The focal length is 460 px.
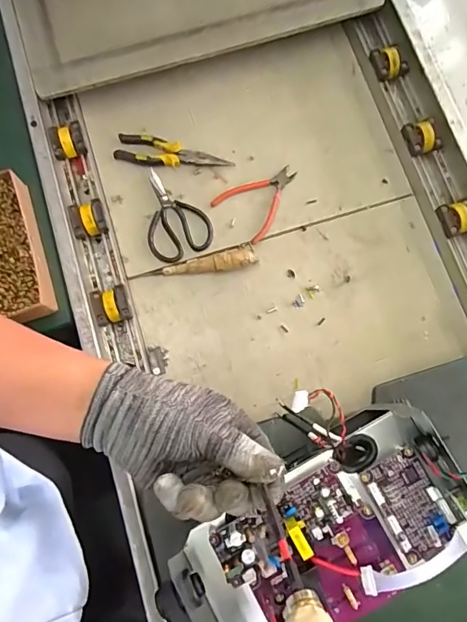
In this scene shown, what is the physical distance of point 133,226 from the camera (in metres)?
0.77

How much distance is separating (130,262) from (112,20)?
0.43 m

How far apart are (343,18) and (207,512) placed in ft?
2.68

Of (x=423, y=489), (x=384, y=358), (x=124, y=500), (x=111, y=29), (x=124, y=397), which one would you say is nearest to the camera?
(x=124, y=397)

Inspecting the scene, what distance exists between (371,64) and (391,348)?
0.49 metres

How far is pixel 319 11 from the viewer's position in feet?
2.52

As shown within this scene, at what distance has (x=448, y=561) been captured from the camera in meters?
0.38

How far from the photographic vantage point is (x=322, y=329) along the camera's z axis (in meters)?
0.73

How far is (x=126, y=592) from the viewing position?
2.858 ft

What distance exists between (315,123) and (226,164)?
0.18 m

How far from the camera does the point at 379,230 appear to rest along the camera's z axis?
2.500ft

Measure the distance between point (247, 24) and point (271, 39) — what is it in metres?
0.05

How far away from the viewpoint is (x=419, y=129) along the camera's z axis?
0.75 m

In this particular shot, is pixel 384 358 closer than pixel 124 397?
No

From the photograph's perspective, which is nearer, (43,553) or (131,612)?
(43,553)

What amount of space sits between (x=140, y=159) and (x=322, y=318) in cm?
40.3

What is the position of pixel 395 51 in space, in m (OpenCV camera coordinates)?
(0.274, -0.440, 0.775)

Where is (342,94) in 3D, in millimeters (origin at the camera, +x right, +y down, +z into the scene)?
(193, -384, 809)

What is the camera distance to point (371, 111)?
795 millimetres

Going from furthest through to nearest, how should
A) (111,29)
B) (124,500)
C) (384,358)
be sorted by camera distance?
(111,29) > (384,358) > (124,500)

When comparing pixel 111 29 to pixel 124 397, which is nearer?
pixel 124 397

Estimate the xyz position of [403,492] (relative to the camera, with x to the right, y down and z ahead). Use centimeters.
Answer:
(16.4, 17.5, 44.1)

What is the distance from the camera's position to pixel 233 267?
0.73 meters
